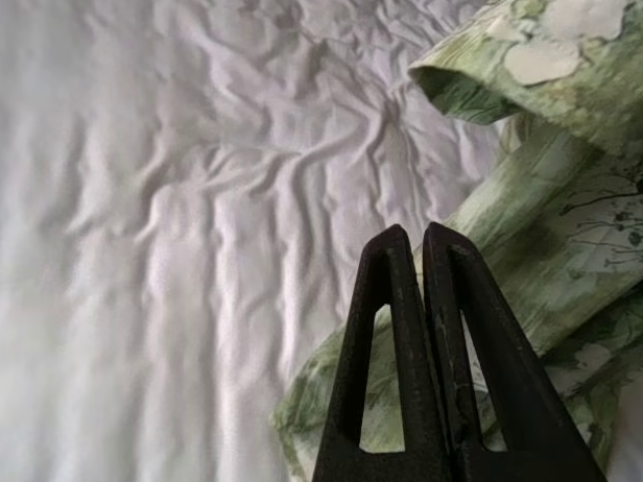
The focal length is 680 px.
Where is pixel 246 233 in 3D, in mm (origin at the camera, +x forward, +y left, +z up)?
(679, 72, 7)

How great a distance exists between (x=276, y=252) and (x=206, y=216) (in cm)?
7.7

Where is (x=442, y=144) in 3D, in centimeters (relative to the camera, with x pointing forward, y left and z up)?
(84.1, -15.3, 12.0)

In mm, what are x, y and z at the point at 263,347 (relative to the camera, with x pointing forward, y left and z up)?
(619, 52, -99)

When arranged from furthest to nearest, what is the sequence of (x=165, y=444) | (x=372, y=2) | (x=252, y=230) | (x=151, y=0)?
(x=372, y=2) > (x=151, y=0) > (x=252, y=230) > (x=165, y=444)

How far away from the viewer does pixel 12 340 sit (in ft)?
1.790

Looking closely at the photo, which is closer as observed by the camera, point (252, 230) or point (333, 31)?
point (252, 230)

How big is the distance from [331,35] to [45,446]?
59.8cm

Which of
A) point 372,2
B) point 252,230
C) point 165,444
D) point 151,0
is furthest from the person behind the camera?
point 372,2

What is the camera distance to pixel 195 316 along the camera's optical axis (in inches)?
24.10

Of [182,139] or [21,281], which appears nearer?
[21,281]

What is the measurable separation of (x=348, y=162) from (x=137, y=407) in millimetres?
364

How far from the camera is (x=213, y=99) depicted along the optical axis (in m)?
0.753

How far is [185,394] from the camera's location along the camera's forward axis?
1.868ft

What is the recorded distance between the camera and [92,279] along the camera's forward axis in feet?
1.959

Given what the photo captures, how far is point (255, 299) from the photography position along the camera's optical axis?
64.3 cm

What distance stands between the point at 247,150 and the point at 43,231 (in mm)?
229

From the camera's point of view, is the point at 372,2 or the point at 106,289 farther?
the point at 372,2

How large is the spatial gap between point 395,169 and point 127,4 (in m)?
0.352

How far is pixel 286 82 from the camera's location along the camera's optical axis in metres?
0.802

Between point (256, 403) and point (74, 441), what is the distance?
0.150 m

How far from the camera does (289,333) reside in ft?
2.089

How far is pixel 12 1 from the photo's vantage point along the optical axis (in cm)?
72.3
